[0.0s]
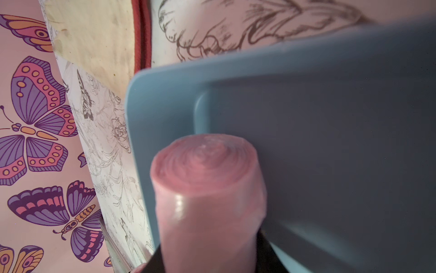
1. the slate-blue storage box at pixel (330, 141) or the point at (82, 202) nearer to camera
the slate-blue storage box at pixel (330, 141)
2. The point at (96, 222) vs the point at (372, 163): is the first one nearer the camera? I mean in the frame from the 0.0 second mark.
nope
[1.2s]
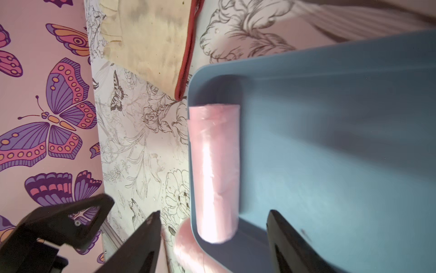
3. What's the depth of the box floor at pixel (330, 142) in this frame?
approximately 12.2 cm
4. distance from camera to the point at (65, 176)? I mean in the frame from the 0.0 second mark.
approximately 43.3 cm
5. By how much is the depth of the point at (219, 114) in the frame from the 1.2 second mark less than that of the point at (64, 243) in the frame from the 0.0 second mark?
33.2 cm
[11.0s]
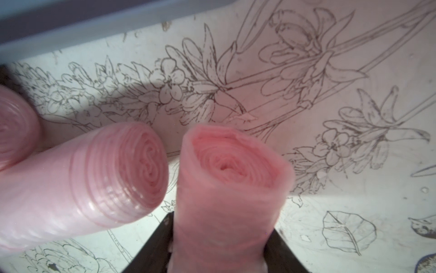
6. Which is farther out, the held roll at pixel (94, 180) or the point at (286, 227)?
the point at (286, 227)
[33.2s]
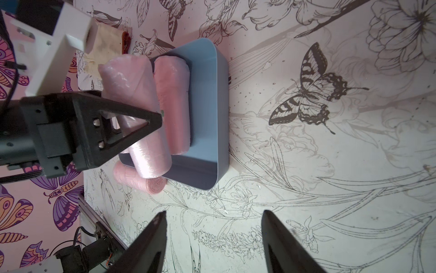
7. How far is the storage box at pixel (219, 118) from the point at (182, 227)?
approximately 23.0 cm
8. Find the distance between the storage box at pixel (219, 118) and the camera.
approximately 19.7 cm
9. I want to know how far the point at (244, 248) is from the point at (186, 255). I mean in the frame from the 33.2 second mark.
approximately 14.3 cm
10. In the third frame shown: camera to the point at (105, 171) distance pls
approximately 6.3 cm
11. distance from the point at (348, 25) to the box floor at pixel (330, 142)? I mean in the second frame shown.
approximately 7.9 cm
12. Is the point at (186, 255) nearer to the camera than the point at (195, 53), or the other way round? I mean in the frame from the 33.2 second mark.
the point at (195, 53)
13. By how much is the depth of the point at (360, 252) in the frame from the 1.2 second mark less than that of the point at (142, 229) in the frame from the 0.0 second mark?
12.8 cm
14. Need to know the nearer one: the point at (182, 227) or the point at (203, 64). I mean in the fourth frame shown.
the point at (203, 64)
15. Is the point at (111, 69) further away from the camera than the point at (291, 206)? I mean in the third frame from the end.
yep
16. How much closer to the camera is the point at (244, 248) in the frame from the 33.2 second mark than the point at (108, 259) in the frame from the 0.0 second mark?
36.1 cm
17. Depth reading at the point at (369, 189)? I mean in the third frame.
approximately 9.9 cm
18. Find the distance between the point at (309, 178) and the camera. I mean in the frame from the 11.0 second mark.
approximately 10.1 cm
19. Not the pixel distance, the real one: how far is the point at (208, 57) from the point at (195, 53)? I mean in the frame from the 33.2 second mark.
approximately 2.0 cm
